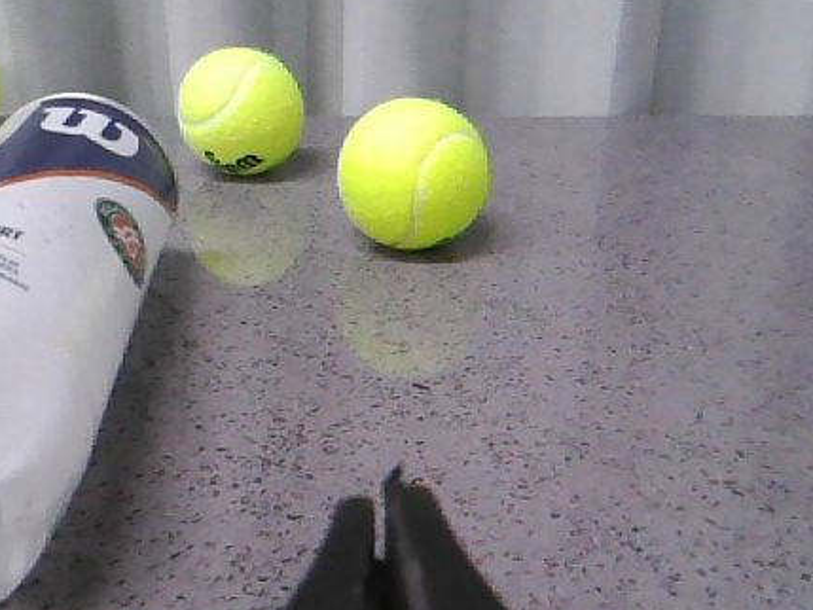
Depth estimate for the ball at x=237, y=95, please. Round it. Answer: 49 cm
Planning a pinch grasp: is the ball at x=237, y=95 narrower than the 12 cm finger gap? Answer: yes
